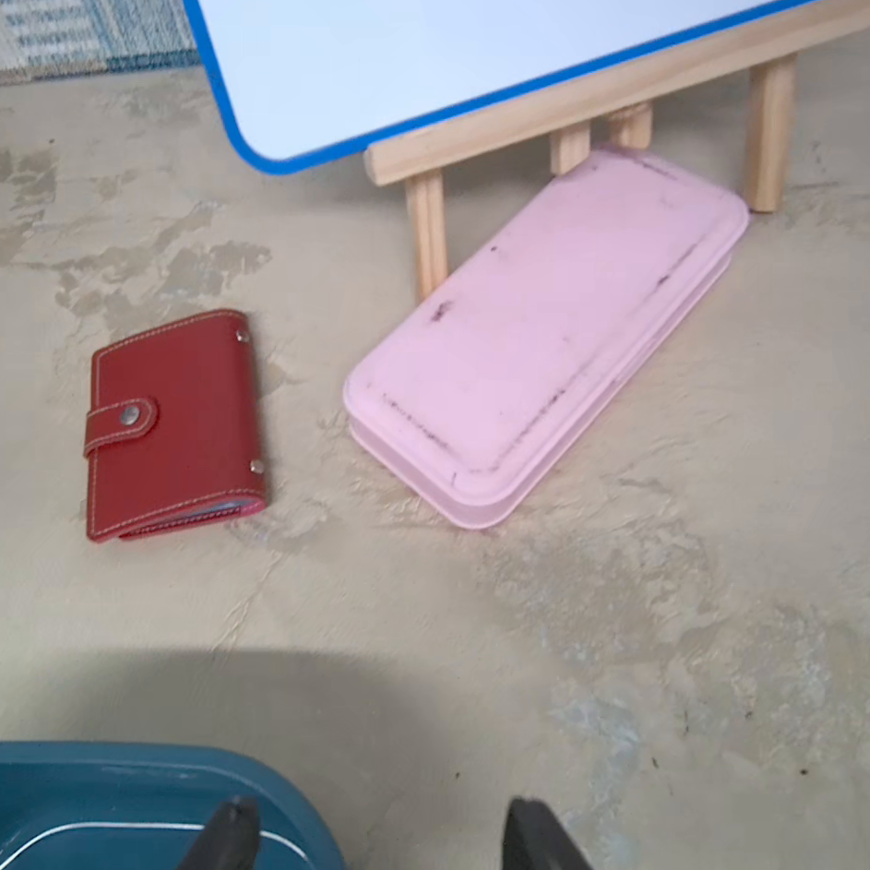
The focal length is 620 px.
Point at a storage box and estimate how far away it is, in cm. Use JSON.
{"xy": [491, 378], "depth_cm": 26.5}
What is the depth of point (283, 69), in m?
0.241
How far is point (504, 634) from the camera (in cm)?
24.7
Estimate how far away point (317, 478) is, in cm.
28.9
